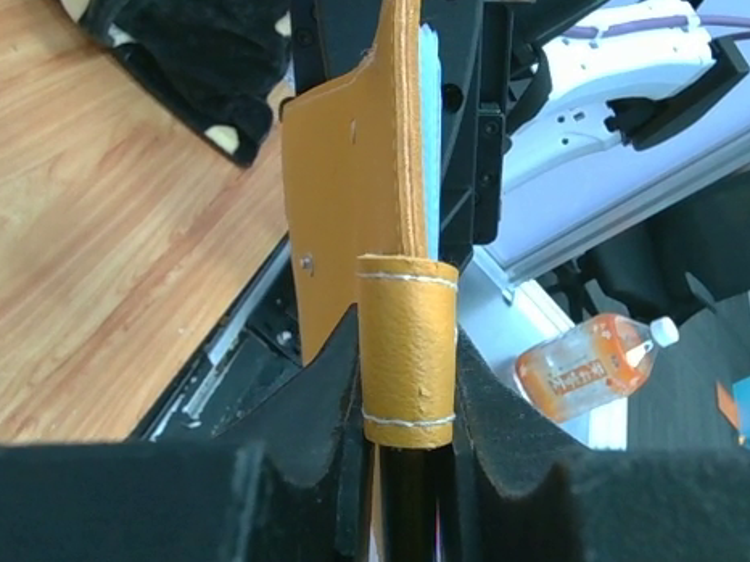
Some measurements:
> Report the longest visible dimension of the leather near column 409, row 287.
about 0.026 m
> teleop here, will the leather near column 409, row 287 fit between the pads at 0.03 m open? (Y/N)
Y
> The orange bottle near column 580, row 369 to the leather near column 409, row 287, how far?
about 0.769 m
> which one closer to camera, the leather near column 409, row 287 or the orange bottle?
the leather
